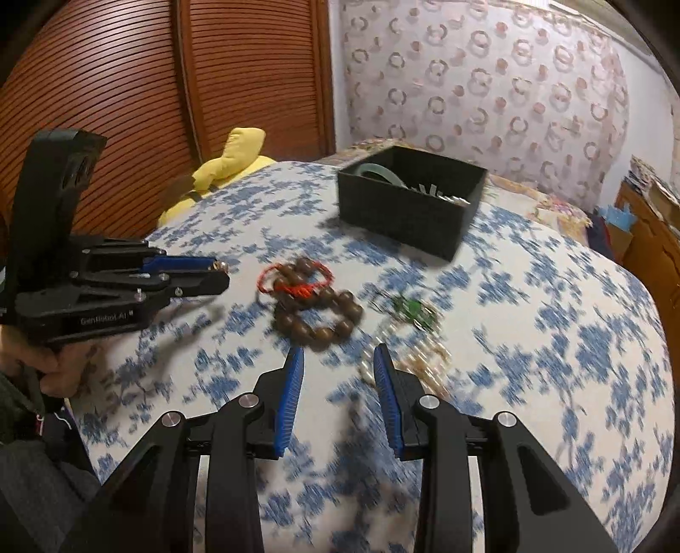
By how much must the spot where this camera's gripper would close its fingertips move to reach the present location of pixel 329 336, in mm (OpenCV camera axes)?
(-7, -6, 34)

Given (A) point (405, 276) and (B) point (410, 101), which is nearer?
(A) point (405, 276)

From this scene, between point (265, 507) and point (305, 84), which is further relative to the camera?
point (305, 84)

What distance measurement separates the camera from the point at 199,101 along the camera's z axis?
23.98 inches

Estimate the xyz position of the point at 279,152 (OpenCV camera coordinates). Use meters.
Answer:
(-0.265, -0.600, 1.045)

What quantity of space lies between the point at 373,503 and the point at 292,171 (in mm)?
439

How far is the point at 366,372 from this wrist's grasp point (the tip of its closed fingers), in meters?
0.030

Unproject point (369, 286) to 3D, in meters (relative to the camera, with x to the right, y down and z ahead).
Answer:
(0.024, 0.000, 0.205)

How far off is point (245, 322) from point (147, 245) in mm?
102

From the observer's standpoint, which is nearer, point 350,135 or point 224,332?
point 224,332

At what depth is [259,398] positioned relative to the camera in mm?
76

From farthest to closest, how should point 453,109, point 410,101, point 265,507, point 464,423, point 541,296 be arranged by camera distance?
point 410,101 → point 453,109 → point 541,296 → point 265,507 → point 464,423

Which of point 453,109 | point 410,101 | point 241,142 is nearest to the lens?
point 241,142

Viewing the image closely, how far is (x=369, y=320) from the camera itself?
18.1 cm

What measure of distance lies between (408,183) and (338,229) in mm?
129

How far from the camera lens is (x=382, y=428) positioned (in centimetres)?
12.8

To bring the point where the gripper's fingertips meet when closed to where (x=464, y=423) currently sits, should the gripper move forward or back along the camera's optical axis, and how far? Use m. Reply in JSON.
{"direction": "back", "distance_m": 0.060}

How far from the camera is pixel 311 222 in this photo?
0.912 feet

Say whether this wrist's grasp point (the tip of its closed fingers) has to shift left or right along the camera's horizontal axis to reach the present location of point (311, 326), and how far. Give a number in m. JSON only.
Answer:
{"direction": "left", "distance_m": 0.020}

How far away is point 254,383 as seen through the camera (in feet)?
0.494

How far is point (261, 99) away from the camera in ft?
2.697

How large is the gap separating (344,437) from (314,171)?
380 mm

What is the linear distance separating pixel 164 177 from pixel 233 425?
0.914 meters

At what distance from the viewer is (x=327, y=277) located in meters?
0.205

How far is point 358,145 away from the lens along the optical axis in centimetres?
127.0

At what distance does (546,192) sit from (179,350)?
2273 millimetres

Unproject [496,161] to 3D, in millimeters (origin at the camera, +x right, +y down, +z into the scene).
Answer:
(1202, -954, 1568)
